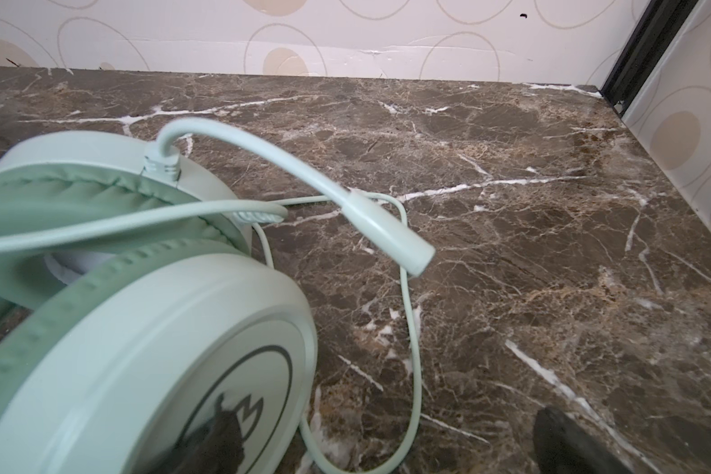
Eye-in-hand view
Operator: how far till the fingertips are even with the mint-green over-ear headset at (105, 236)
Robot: 0.023 m
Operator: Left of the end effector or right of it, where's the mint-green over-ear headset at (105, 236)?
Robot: left
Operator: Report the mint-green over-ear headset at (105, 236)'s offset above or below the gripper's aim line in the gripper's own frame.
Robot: up by 0.050 m
